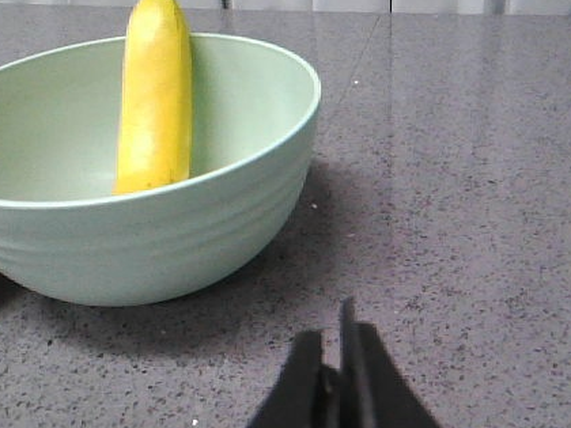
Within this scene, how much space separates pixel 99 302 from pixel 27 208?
2.81 inches

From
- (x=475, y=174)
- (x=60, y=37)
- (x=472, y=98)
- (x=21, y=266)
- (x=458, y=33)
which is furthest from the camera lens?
(x=60, y=37)

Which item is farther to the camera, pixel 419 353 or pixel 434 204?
pixel 434 204

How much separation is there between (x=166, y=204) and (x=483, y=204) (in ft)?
0.722

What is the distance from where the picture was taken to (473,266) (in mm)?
359

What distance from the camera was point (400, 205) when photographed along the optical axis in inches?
16.29

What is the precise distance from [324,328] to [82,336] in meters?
0.119

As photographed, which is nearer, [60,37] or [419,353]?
[419,353]

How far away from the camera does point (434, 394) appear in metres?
0.290

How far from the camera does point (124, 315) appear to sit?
35.0 centimetres

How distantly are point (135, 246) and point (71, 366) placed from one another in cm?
8.3

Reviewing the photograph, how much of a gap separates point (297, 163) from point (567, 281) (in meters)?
0.156

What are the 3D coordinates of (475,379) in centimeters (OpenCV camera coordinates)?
(8.4, 7.3, 29.5)

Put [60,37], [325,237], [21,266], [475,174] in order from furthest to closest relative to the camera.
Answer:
[60,37] → [475,174] → [325,237] → [21,266]

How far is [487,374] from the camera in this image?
296 millimetres

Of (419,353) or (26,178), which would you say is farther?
(26,178)

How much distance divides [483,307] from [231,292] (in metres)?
0.130

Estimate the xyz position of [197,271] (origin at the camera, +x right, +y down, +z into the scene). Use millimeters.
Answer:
(-39, 26, 307)

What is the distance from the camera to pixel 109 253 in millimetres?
278

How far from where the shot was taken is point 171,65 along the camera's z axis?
38.2cm

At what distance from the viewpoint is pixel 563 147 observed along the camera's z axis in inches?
18.10

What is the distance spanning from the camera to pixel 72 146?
16.52 inches

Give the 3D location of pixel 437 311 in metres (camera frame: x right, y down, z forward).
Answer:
(0.076, 0.049, 0.332)
